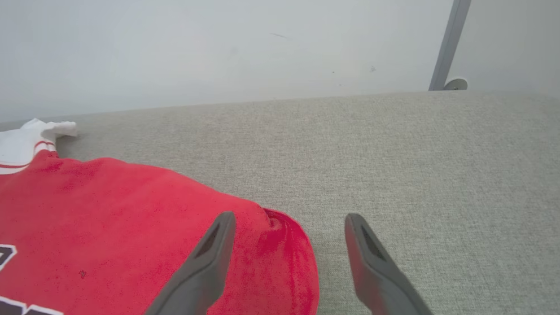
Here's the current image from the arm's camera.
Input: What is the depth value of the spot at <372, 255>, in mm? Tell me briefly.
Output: Roughly 85 millimetres.
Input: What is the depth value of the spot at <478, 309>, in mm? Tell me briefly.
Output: Roughly 142 millimetres.
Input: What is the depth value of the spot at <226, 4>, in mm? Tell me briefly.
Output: Roughly 412 millimetres.
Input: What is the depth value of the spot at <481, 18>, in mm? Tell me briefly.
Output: Roughly 471 millimetres.
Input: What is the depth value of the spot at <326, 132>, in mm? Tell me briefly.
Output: Roughly 270 millimetres.
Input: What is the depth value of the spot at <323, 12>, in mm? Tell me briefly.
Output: Roughly 412 millimetres.
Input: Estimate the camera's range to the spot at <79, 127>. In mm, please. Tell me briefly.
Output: Roughly 347 millimetres from the viewpoint.
